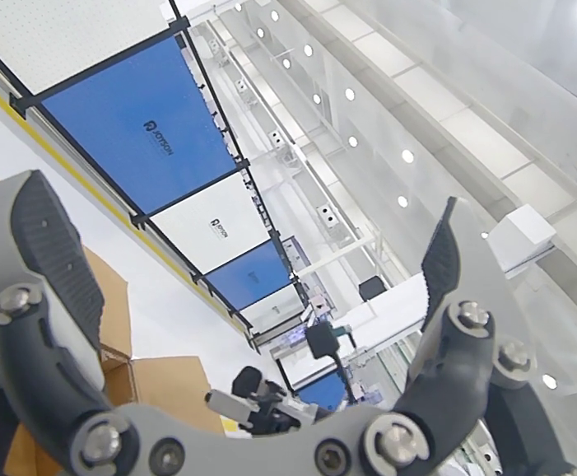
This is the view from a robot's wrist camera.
- Estimate how far from the lens the spot at pixel 570,260 is. Use m. Round it. Reply in plain English.
- The camera is 5.4 m from the spot at pixel 570,260.
- Now determine: the spot at pixel 283,128 or the spot at pixel 511,171, which is farther from the camera? Reply in plain English.
- I think the spot at pixel 283,128.
- Please estimate how far the spot at pixel 332,216 lies from the spot at pixel 570,260. Use m. Round it. Reply in plain English.
- About 4.1 m apart.
- How far away from the viewer does the spot at pixel 248,107 sit? Use m. Round it. Reply in plain English.
- 8.1 m, roughly.
- is the spot at pixel 342,146 closer than 16 m to the camera
Yes or no?
- yes
- What's the distance to the spot at pixel 316,32 from the camera position? Use m. Round it. Reply in plain English.
- Depth: 7.4 m.
